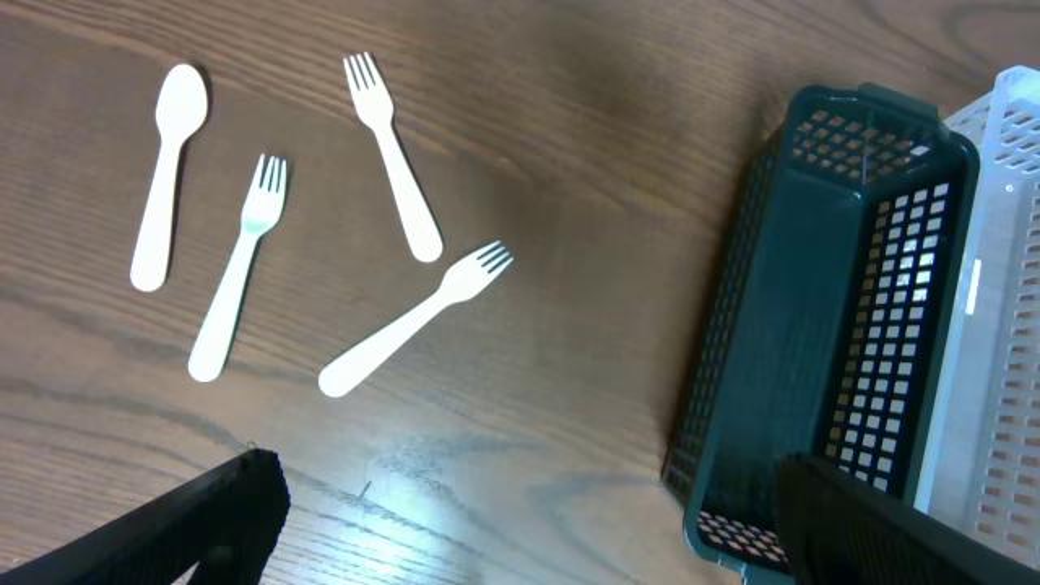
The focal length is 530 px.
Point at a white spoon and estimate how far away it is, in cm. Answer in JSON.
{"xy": [168, 171], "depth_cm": 36.9}
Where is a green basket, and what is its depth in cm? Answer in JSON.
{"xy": [813, 325], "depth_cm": 39.8}
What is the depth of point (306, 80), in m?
0.388
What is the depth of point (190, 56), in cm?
38.3
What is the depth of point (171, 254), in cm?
36.6
